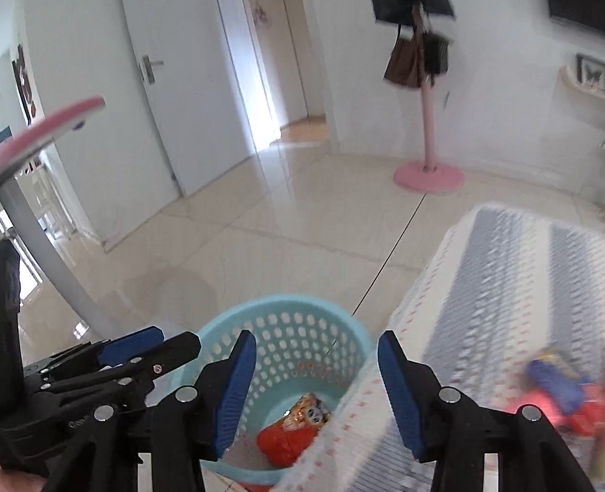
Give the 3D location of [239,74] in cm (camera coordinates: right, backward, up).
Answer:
(-52.3, -202.6, 139.3)

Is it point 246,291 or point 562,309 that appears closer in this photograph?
point 562,309

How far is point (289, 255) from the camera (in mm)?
1082

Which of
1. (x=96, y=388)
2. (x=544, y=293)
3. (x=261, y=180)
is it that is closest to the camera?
(x=96, y=388)

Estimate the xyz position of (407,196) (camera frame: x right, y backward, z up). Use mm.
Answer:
(474, -1261, 232)

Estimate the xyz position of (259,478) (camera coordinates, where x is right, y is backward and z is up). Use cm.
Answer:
(-4.8, -22.0, -23.0)

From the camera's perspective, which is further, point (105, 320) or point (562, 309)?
point (105, 320)

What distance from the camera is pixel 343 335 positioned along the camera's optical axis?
38.4 cm

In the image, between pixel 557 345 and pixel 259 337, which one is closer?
pixel 557 345

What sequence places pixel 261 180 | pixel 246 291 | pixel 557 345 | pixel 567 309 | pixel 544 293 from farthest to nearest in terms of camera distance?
pixel 261 180 → pixel 246 291 → pixel 544 293 → pixel 567 309 → pixel 557 345

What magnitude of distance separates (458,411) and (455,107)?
1.61 m

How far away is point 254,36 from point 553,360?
279.7 cm

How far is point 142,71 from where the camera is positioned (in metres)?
1.35

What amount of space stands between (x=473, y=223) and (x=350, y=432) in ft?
1.08

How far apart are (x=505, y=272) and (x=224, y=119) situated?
6.976 ft

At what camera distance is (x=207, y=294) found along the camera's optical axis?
1.00 m

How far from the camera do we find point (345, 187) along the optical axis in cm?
145.4

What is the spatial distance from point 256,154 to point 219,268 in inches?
57.18

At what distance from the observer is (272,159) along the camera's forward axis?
2100 millimetres

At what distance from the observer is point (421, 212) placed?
1.14m

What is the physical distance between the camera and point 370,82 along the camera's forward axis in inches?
57.39

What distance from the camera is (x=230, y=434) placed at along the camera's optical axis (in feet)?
0.23

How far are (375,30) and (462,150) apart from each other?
2.687 ft
